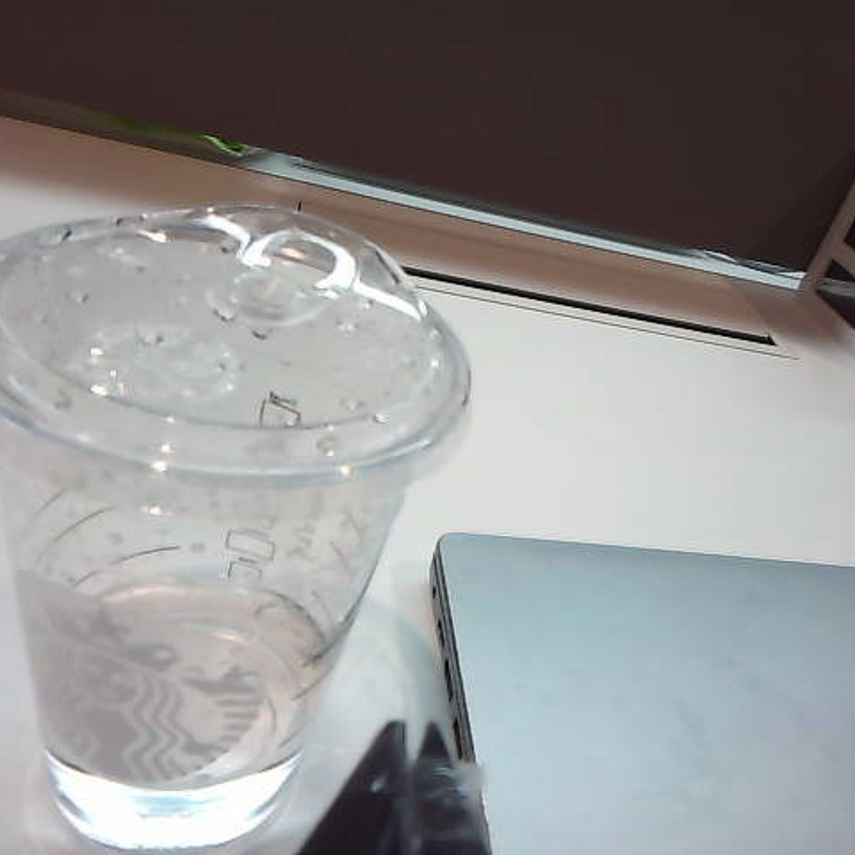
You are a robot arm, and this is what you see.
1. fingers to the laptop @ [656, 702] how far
Around 20.0 centimeters, I'd say.
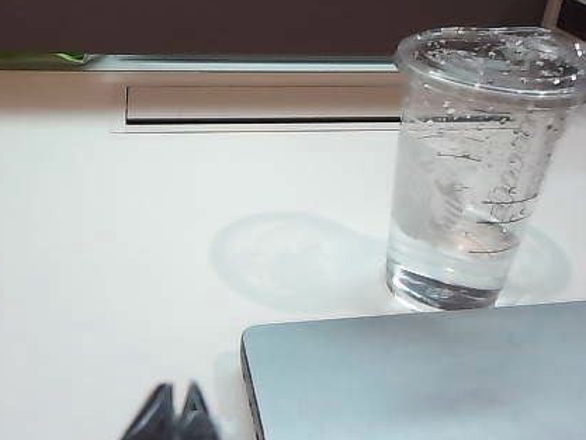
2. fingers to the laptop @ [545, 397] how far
Around 25.3 centimeters, I'd say.
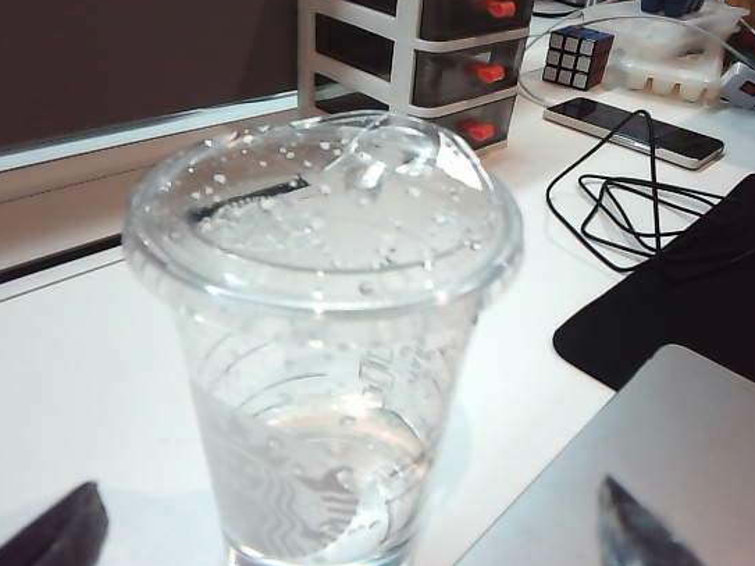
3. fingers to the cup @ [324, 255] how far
Around 5.8 centimeters, I'd say.
